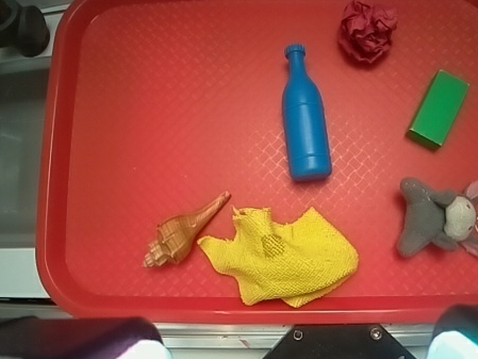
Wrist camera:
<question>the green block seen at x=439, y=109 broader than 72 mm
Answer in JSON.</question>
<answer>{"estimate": false}</answer>
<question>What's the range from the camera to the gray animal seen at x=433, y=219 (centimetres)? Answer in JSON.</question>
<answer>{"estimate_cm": 26.3}</answer>
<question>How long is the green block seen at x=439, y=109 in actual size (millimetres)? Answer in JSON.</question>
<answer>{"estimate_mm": 65}</answer>
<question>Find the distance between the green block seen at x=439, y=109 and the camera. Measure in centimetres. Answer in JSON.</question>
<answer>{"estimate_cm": 28.5}</answer>
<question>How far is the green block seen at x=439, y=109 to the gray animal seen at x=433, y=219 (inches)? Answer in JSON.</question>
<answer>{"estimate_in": 3.7}</answer>
